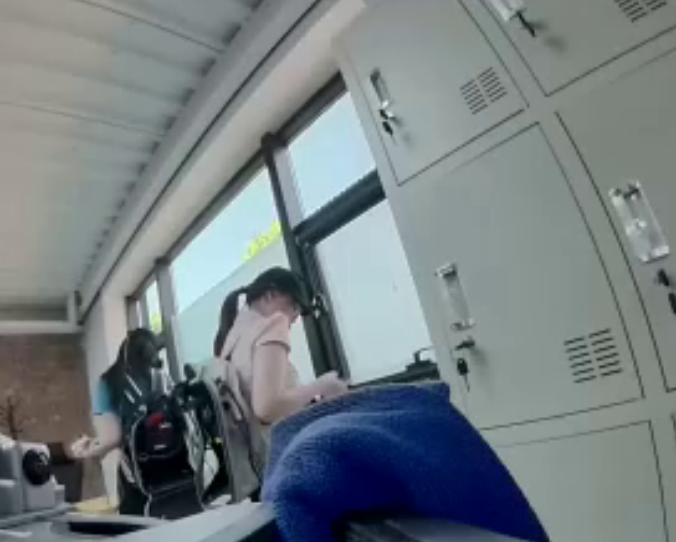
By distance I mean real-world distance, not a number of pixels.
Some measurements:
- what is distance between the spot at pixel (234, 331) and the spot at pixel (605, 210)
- Roughly 101.3 cm in a straight line.
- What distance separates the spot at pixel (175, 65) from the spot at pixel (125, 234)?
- 158.7 cm or so.
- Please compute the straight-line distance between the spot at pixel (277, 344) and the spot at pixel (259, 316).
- I'd say 16.5 cm.
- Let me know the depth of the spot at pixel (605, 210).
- Roughly 46.8 cm from the viewpoint.
